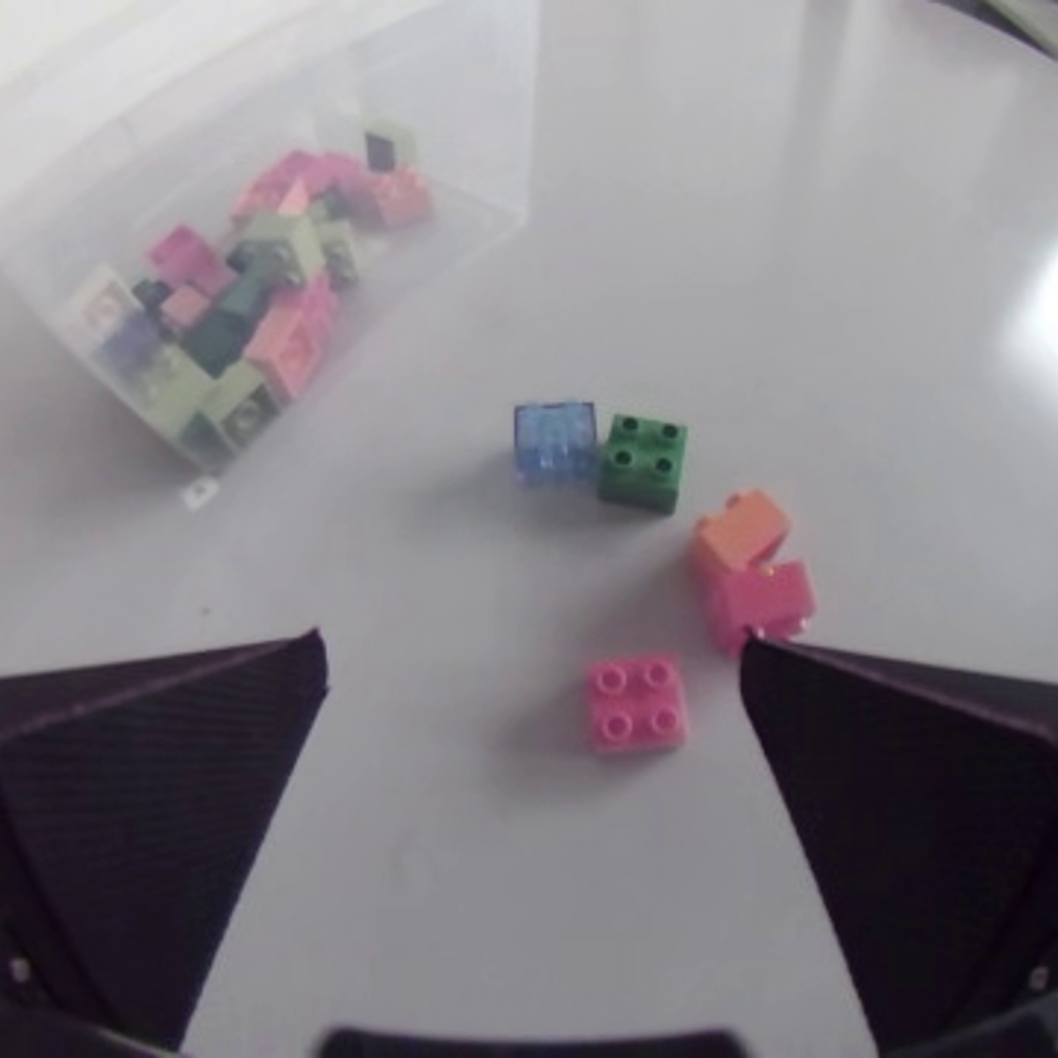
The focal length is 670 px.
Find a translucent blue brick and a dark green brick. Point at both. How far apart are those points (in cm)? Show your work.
Translucent blue brick: at (553, 427), depth: about 25.7 cm
Dark green brick: at (639, 465), depth: about 25.7 cm
Gap in the image plane: about 3.6 cm
Depth gap = 25.7 - 25.7 = 0.0 cm
Straight-line distance = sqrt(gap in the image plane^2 + depth gap^2) = sqrt(3.6^2 + 0.0^2) = 3.6 cm
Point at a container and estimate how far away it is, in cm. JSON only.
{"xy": [248, 163], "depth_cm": 19.7}
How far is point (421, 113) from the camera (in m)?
0.247
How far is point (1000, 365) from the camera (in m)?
0.293
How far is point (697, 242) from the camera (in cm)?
34.8
